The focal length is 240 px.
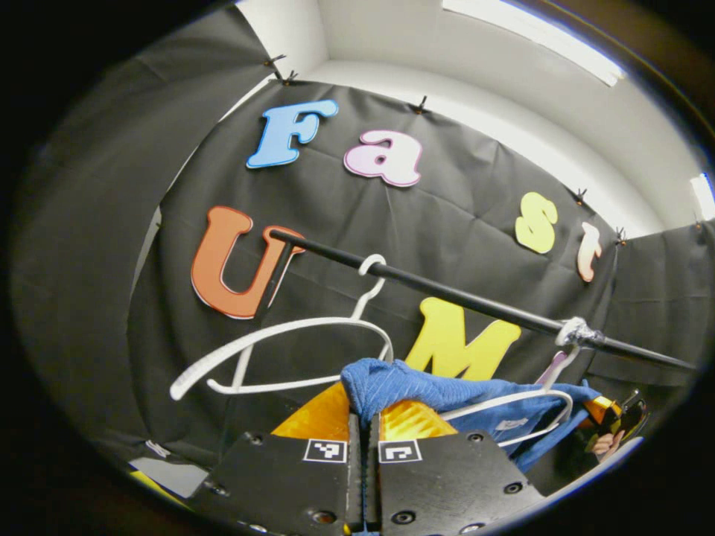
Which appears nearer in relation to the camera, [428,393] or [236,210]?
[428,393]

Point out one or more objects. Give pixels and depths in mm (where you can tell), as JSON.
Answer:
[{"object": "black rail", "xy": [457, 298], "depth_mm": 204}, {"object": "white hanger", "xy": [524, 406]}, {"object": "blue knit garment", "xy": [412, 386], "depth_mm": 112}]

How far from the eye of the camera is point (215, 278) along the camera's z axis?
0.516m

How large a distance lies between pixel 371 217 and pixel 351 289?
0.681ft

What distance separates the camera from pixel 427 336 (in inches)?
20.59

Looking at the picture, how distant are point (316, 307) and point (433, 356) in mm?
311

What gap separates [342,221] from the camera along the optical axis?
56.9 cm

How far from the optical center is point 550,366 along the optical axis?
19.92 inches

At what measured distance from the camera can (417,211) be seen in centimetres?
57.8

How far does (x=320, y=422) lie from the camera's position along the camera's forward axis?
0.271 feet

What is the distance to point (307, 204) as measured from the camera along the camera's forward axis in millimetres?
567

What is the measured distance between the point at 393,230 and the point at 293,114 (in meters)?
0.534

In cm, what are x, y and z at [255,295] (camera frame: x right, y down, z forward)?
(-24.0, 7.1, 51.8)

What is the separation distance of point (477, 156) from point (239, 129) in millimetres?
755

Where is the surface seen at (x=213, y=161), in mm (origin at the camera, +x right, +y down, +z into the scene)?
(-424, -353, 539)

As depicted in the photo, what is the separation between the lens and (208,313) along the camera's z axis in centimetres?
50.8

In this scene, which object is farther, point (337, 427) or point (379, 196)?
point (379, 196)
